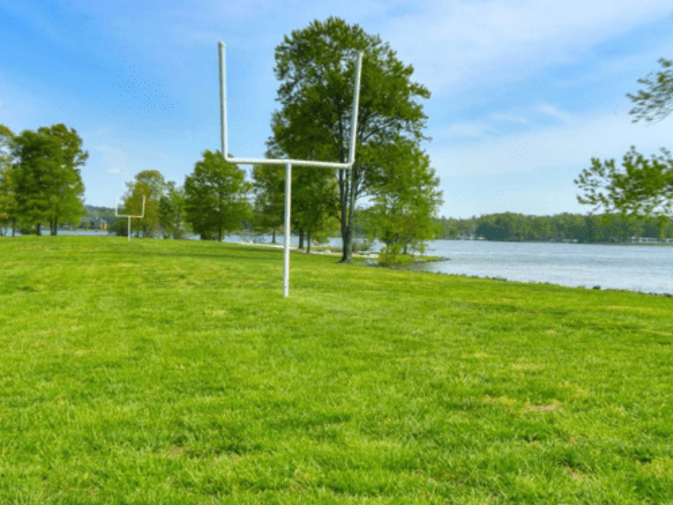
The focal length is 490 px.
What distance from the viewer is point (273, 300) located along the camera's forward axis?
11092 millimetres

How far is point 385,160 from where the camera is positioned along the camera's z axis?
27799 mm

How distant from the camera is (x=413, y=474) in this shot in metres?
3.52

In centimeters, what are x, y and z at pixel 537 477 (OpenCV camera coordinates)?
(133, 150, 355)

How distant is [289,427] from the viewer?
4.25 metres

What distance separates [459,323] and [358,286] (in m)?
5.57

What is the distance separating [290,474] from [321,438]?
0.64 m

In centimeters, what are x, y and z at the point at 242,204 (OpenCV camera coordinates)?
(-1130, -571, 5620)

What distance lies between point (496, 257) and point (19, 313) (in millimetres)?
63388

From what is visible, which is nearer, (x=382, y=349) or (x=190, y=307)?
(x=382, y=349)

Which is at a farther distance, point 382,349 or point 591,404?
point 382,349

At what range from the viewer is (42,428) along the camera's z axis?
4004 mm

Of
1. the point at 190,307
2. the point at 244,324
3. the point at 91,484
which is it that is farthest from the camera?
the point at 190,307

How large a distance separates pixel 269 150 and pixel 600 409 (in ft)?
103

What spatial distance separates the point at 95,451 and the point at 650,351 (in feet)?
25.0

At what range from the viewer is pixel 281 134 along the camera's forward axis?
29288 millimetres

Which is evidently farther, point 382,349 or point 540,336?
point 540,336

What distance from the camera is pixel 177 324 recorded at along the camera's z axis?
8277 millimetres

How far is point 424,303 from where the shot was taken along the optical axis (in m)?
12.0

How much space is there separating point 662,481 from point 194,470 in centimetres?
317

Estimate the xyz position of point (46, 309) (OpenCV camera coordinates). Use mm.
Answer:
(-5862, 1155, 9325)

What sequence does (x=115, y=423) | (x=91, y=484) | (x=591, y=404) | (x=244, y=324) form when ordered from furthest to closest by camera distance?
1. (x=244, y=324)
2. (x=591, y=404)
3. (x=115, y=423)
4. (x=91, y=484)

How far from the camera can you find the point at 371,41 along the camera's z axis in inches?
1137
